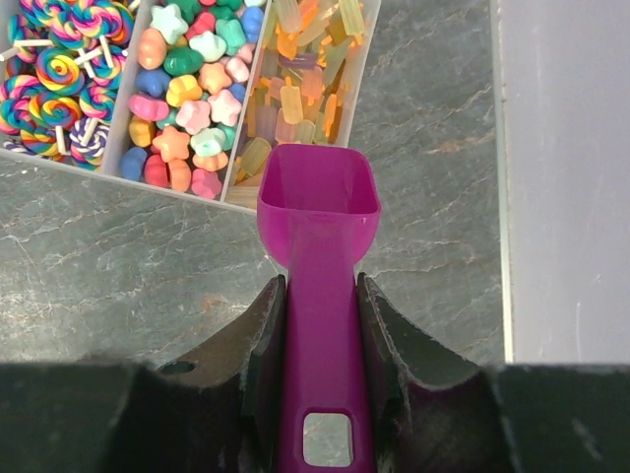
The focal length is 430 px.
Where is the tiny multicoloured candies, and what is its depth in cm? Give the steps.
Location: (189, 99)
Opposite edges: (138, 76), (242, 100)
Apparent size = sqrt((242 - 138)^2 + (100 - 76)^2) = 107 px
Actual size ≈ 6.7 cm
Depth = focal length * actual size / apparent size = 430 * 6.7 / 107 = 26.9 cm
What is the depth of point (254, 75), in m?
0.282
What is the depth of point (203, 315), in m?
0.319
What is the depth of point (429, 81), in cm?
36.8
